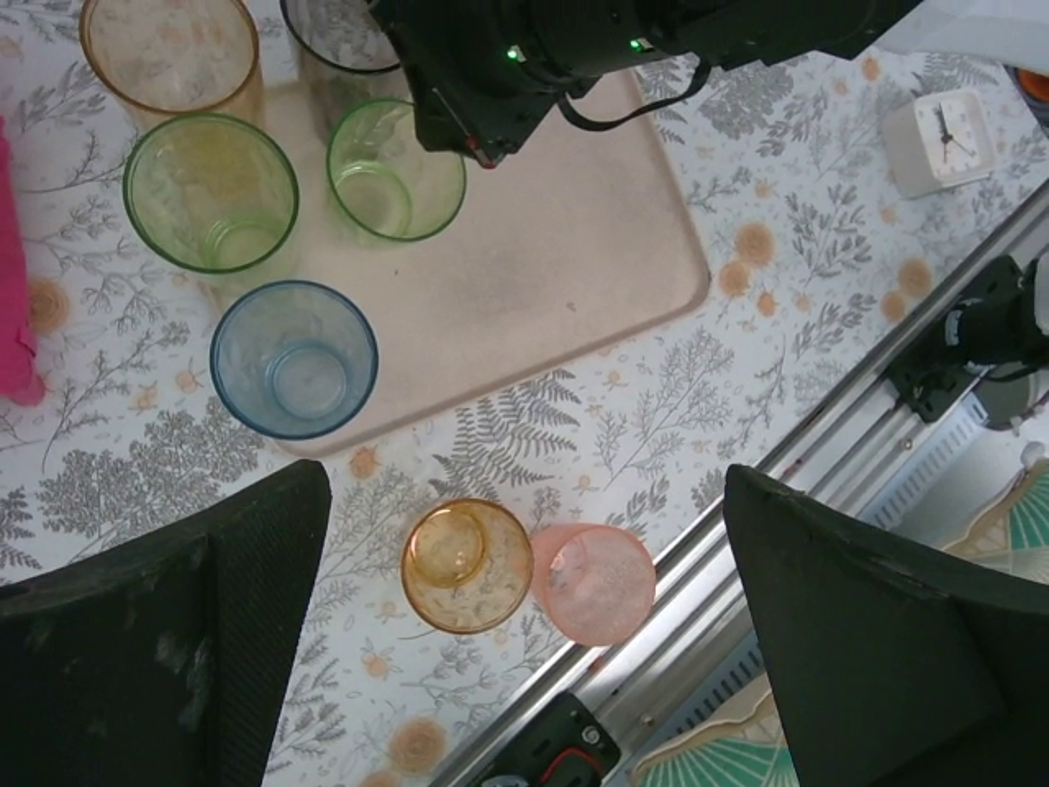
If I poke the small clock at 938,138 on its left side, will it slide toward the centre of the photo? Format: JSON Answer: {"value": "no"}
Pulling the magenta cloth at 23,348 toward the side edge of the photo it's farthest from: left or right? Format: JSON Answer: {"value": "right"}
